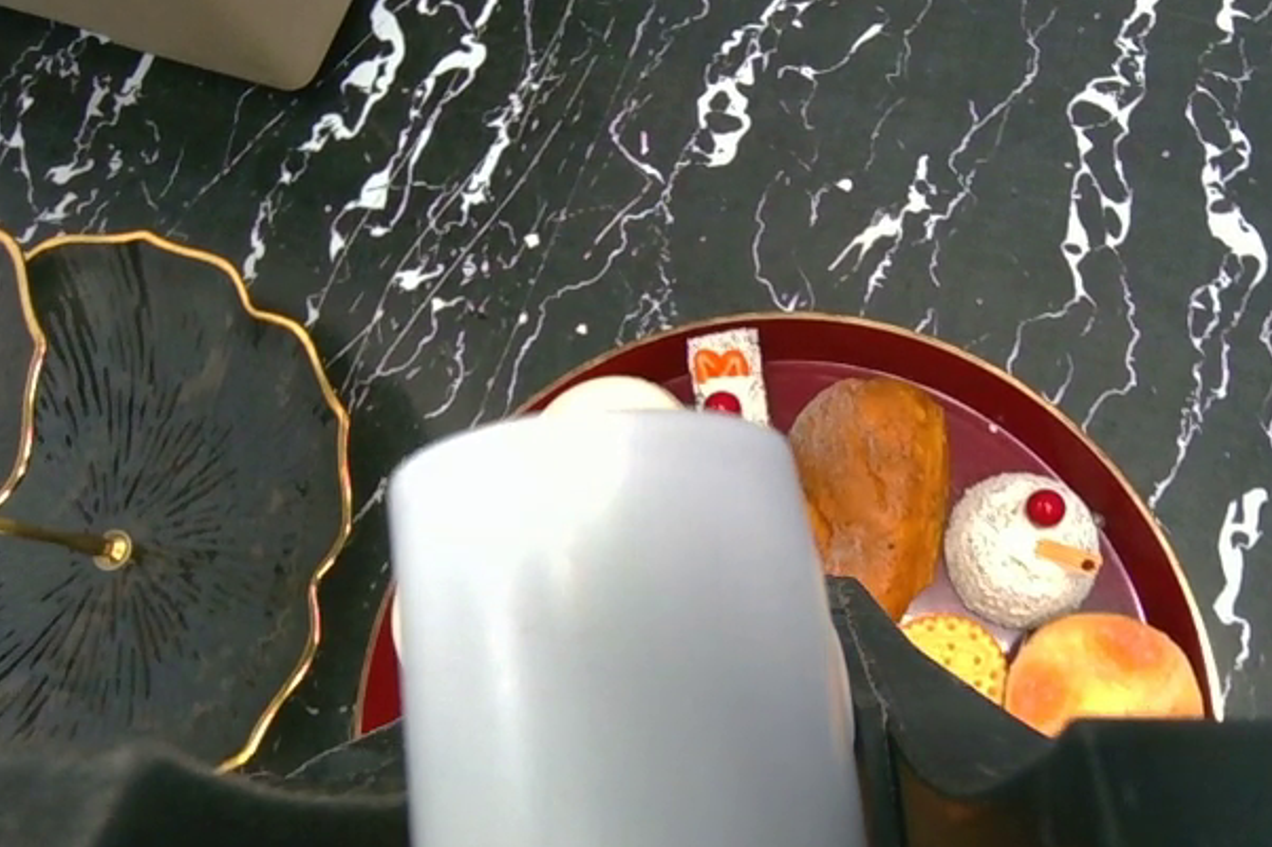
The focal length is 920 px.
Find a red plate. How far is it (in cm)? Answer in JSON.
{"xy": [1013, 434], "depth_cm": 34.3}
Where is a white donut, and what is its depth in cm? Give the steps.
Pixel: (1019, 588)
Opposite edges: (1022, 474), (1022, 628)
Span in the image = 628 - 474 = 154 px
True span ≈ 5.4 cm
Depth = focal length × true span / span in the image = 920 × 5.4 / 154 = 32.3 cm
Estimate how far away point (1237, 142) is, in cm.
37.2
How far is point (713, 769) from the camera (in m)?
0.072
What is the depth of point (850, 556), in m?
0.331
